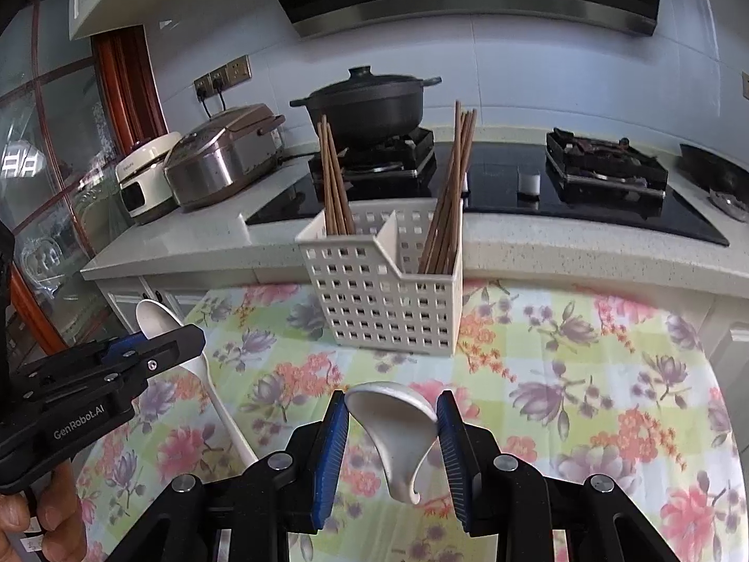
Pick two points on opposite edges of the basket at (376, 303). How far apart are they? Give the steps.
Real size ~ 16.2 cm
Edge pixels: (379, 200), (379, 349)
Apparent size = 349 - 200 = 149 px
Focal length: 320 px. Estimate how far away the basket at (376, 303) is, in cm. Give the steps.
Depth = focal length * real size / apparent size = 320 * 16.2 / 149 = 34.8 cm
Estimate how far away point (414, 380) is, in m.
0.33
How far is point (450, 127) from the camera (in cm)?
75.7
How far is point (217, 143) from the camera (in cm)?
57.6
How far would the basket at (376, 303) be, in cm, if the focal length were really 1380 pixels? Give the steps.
Depth = focal length * real size / apparent size = 1380 * 16.2 / 149 = 150.0 cm
